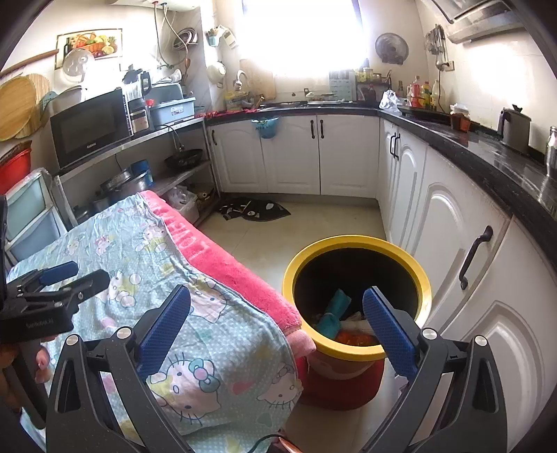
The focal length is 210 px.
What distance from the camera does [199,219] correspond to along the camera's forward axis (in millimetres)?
1500

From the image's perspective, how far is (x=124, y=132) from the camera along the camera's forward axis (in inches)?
28.87

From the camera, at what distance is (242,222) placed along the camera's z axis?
1528 millimetres

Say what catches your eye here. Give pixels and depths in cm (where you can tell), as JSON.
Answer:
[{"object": "pink towel", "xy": [222, 264], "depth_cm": 34.6}, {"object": "black counter", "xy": [488, 156]}, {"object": "microwave", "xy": [90, 125]}, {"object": "dark mat", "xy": [254, 209], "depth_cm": 162.6}, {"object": "yellow-rimmed trash bin", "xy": [359, 244], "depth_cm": 43.1}, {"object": "teal wrapper", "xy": [334, 312], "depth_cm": 45.5}]

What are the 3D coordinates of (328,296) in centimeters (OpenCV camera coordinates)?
(12.6, 16.2, 48.6)

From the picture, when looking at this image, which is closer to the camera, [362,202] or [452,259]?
[452,259]

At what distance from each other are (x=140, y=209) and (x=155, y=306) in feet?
1.411

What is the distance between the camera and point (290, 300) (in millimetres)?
323

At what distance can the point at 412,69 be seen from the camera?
113.7 centimetres

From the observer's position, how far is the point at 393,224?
3.036ft

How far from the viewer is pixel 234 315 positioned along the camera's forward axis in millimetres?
261

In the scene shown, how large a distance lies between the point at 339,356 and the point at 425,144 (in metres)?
0.585

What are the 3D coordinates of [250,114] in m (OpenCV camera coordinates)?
(-0.177, -0.792, 1.332)

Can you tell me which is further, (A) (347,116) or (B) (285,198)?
(B) (285,198)

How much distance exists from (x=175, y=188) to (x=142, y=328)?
138.5 cm

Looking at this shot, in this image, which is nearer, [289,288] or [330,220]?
[289,288]

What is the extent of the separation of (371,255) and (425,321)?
8.02 inches

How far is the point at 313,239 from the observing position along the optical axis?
4.217ft
